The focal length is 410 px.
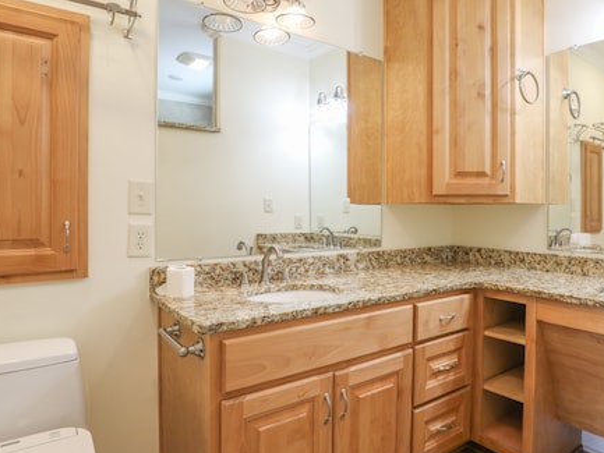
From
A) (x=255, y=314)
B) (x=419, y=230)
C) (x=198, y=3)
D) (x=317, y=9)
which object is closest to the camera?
(x=255, y=314)

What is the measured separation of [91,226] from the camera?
4.98 ft

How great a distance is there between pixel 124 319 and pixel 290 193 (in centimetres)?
87

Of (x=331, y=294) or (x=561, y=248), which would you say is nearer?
(x=331, y=294)

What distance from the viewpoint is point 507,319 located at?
201cm

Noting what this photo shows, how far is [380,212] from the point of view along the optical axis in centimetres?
226

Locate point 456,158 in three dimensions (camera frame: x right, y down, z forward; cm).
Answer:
(76, -34, 197)

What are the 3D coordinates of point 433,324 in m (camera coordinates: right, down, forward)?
(0.55, 0.41, 1.72)

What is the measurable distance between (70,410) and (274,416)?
24.5 inches

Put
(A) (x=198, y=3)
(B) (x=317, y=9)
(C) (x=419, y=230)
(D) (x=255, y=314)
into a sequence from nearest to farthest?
1. (D) (x=255, y=314)
2. (A) (x=198, y=3)
3. (B) (x=317, y=9)
4. (C) (x=419, y=230)

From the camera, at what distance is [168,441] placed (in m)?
1.61

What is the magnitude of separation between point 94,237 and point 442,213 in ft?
6.37

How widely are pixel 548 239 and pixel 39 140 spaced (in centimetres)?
232

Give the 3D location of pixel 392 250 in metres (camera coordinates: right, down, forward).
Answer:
(0.51, 0.13, 2.29)

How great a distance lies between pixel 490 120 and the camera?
192 centimetres

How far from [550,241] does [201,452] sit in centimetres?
192

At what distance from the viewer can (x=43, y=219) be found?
4.69ft

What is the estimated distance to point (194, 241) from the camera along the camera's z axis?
1700mm

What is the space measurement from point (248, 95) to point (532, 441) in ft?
6.26

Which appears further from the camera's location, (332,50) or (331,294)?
(332,50)

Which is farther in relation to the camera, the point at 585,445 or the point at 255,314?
the point at 585,445

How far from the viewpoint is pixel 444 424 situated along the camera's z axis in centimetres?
181

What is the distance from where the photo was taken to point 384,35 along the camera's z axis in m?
2.21
